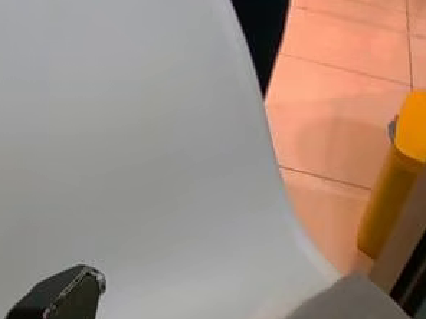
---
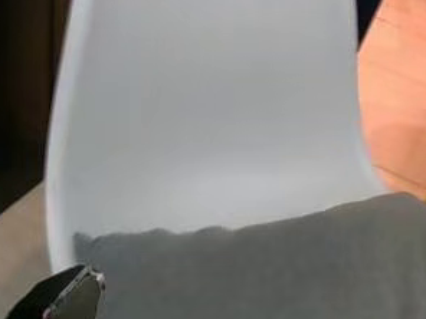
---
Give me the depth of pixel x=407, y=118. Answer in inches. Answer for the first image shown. 42.2
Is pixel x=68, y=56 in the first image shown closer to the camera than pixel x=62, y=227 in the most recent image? yes
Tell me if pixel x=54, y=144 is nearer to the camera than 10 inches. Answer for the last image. no
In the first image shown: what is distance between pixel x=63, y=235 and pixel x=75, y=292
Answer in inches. 15.0
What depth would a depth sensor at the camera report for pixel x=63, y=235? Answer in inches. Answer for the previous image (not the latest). 18.3
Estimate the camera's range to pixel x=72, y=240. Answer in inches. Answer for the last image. 21.8
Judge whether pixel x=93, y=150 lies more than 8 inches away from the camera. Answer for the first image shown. yes
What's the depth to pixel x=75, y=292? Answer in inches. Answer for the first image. 3.8
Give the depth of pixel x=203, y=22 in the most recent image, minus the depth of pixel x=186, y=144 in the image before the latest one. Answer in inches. 3.2
